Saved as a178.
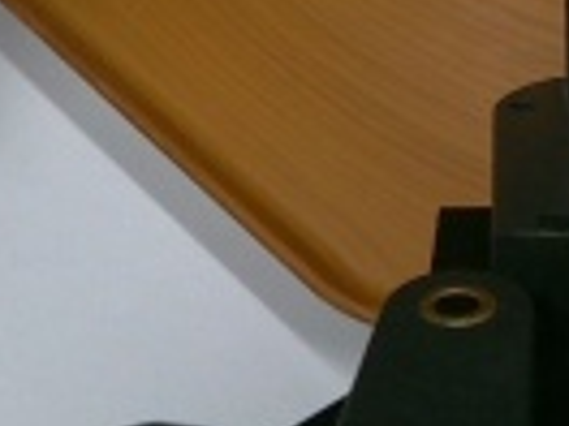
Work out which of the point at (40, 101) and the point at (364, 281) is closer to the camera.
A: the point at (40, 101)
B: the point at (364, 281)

B: the point at (364, 281)

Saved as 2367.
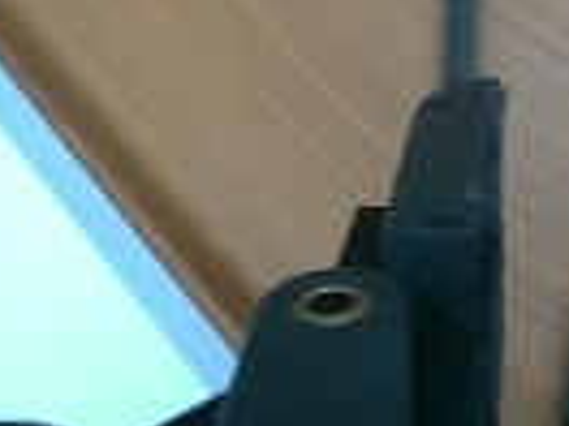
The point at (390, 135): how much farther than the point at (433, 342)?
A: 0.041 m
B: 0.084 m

B: 0.084 m

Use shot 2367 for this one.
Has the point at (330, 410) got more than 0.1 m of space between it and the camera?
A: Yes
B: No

B: No

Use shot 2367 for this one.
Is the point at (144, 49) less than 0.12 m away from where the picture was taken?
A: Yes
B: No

B: No

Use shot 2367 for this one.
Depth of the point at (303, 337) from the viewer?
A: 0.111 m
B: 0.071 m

B: 0.071 m

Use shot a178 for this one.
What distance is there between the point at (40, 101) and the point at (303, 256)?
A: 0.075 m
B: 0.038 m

A: 0.075 m

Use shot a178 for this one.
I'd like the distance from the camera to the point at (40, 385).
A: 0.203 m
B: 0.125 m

A: 0.203 m

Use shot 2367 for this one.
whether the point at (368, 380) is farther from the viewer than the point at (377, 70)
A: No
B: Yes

A: No

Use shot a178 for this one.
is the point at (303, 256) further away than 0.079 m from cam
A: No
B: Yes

B: Yes

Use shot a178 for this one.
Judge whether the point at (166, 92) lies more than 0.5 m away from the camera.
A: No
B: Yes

A: No

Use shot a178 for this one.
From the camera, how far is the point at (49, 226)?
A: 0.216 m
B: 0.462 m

A: 0.216 m

